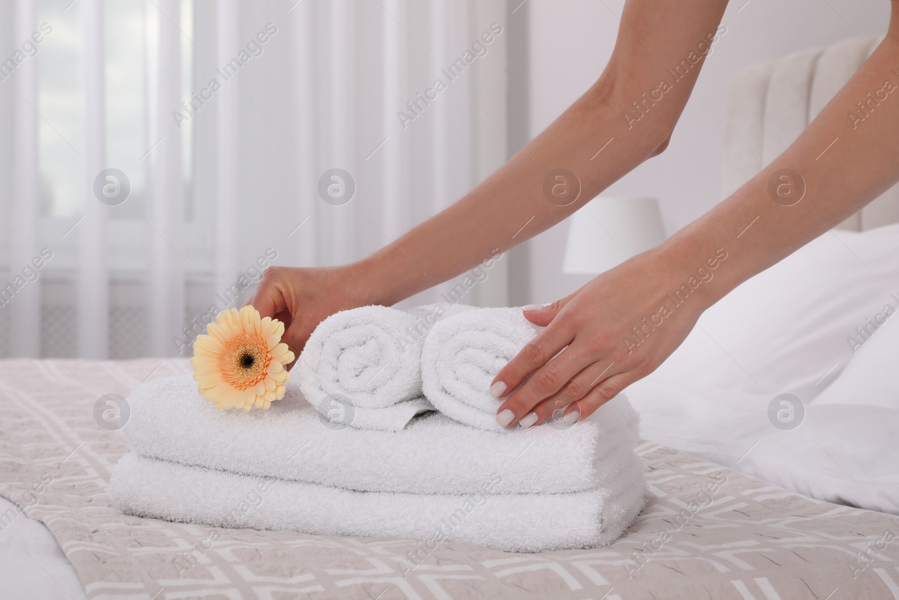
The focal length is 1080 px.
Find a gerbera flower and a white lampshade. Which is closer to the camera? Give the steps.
Gerbera flower: pixel (242, 360), depth: about 81.2 cm
White lampshade: pixel (611, 233), depth: about 210.1 cm
Comparison: 81.2 < 210.1
Closer: gerbera flower
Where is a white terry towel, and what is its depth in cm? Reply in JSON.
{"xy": [382, 508], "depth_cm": 77.4}
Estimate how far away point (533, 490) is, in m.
0.749
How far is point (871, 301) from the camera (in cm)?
127.7
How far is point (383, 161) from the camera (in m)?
2.709
